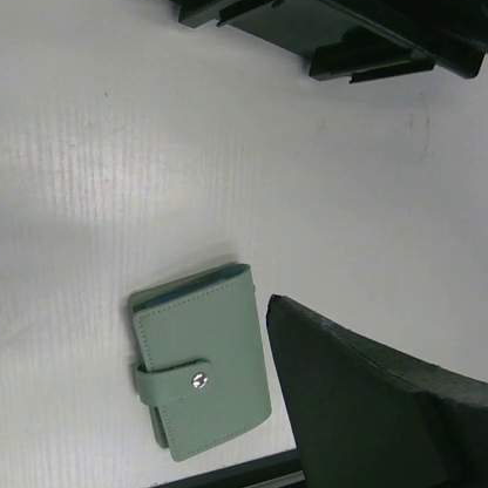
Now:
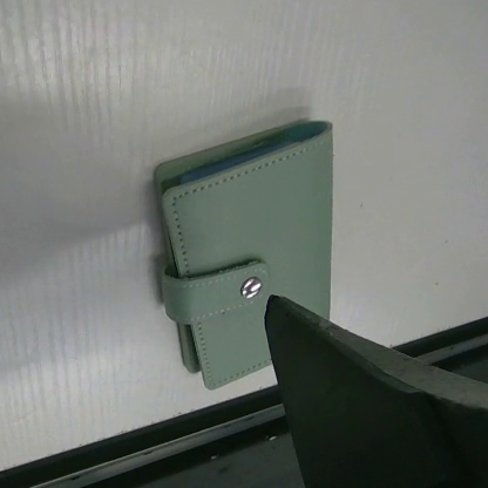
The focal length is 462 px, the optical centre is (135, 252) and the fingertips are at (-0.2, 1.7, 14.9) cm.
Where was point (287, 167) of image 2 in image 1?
[222, 295]
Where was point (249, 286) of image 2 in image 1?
[198, 379]
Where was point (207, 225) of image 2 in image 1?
[164, 336]
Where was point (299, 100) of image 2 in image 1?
[227, 249]
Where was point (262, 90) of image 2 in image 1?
[201, 243]
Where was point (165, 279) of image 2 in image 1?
[138, 374]
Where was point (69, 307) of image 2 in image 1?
[69, 394]
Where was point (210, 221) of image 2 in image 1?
[166, 332]
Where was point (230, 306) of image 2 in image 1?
[185, 394]
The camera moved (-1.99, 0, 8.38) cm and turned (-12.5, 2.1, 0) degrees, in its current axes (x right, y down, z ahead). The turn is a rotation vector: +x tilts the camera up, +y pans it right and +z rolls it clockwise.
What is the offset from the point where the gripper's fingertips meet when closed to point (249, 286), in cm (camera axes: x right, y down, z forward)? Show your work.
Match in image 1: (198, 379)
Lens distortion: small
With the camera's turn undone = (198, 379) rotated by (12.5, -2.1, 0) degrees = (179, 275)
Parallax in x = 179 - 249 = -70 px
Pixels from centre = 179 - 135 = 44 px
Depth = (focal length * move right - pixels from centre * move ahead) / parallax = (462 * (-1.99) - 44 * 8.38) / (-70) = (-919.38 - 368.72) / (-70) = -1288.1 / (-70) = 18.4 cm
Right of the camera = (x - centre x) * depth / focal length = (249 - 135) * 18.4 / 462 = 4.5 cm
Down from the camera = (y - centre y) * depth / focal length = (286 - 252) * 18.4 / 462 = 1.4 cm
From the fingertips = (right, down, depth) - fingertips = (4.5, 1.4, 18.4) - (-0.2, 1.7, 14.9) = (4.7, -0.3, 3.5) cm
Between the fingers? no
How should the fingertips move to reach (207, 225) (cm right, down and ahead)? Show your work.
Match in image 1: (164, 336)
Lens distortion: small
With the camera's turn undone = (164, 336) rotated by (12.5, -2.1, 0) degrees = (147, 234)
Parallax in x = 147 - 207 = -60 px
Pixels from centre = 147 - 135 = 12 px
Depth = (focal length * move right - pixels from centre * move ahead) / parallax = (462 * (-1.99) - 12 * 8.38) / (-60) = (-919.38 - 100.56) / (-60) = -1019.94 / (-60) = 17.0 cm
Right of the camera = (x - centre x) * depth / focal length = (207 - 135) * 17.0 / 462 = 2.6 cm
Down from the camera = (y - centre y) * depth / focal length = (225 - 252) * 17.0 / 462 = -1.0 cm
From the fingertips = (right, down, depth) - fingertips = (2.6, -1.0, 17.0) - (-0.2, 1.7, 14.9) = (2.8, -2.7, 2.1) cm
Between the fingers? no
